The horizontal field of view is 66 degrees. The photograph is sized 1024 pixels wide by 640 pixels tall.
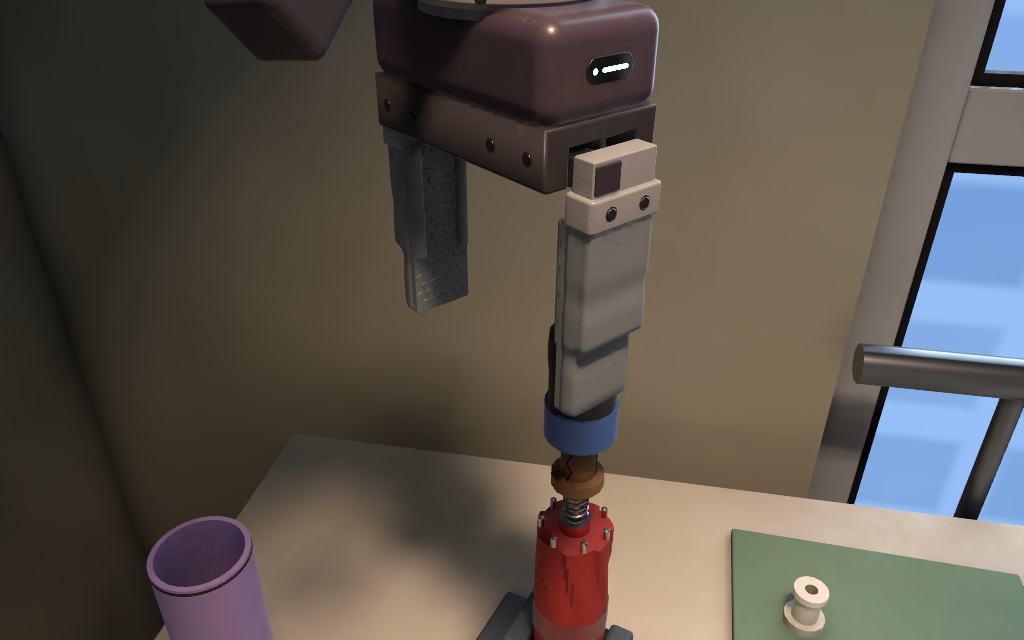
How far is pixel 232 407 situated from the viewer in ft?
2.875

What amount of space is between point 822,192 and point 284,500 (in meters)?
0.528

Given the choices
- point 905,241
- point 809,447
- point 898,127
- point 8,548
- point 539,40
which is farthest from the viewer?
point 8,548

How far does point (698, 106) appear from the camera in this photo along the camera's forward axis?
0.617 meters

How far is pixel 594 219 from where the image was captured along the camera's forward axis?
9.28 inches

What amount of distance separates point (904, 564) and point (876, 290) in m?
0.233

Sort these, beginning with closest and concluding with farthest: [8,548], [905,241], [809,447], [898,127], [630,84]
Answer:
[630,84], [898,127], [905,241], [809,447], [8,548]

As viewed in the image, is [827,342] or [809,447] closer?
[827,342]

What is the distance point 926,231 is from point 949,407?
28.39 inches

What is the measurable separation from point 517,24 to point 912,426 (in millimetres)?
1278

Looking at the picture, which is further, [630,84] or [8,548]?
[8,548]

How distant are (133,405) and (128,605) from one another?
11.95 inches

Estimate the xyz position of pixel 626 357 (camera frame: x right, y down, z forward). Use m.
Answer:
(0.042, 0.014, 0.285)

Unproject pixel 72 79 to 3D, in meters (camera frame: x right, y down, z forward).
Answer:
(-0.397, -0.217, 0.708)

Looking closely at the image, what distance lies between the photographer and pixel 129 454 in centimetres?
94.8

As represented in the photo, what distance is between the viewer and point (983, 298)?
115.7cm

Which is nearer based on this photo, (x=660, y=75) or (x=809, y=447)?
(x=660, y=75)

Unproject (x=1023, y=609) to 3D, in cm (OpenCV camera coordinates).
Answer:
(38.3, 21.7, 58.8)

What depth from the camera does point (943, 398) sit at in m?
1.251

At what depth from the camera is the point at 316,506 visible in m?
0.691

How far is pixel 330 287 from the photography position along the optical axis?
770mm

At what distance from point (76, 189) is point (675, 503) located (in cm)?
64.5

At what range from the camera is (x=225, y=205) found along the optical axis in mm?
745
